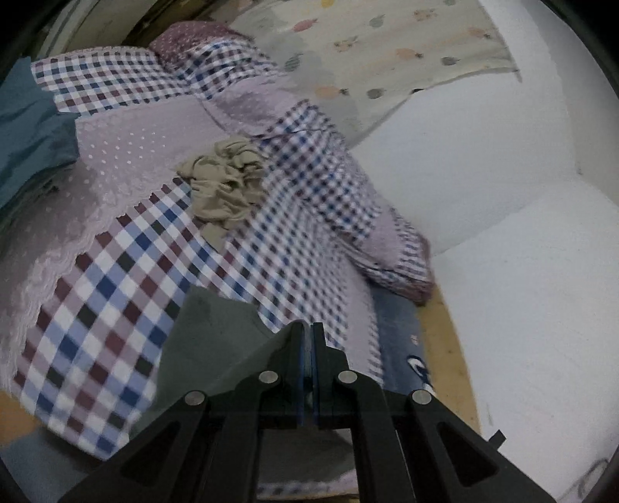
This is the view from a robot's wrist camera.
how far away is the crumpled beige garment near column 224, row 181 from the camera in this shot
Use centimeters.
About 48.2 cm.

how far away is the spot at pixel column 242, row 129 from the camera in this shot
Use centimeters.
About 72.0 cm.

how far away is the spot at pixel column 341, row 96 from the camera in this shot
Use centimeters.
About 103.8 cm.

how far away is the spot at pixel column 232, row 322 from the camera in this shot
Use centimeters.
About 38.8 cm.

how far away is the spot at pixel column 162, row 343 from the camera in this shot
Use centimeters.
About 27.6 cm.

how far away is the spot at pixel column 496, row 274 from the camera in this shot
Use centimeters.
About 122.9 cm.

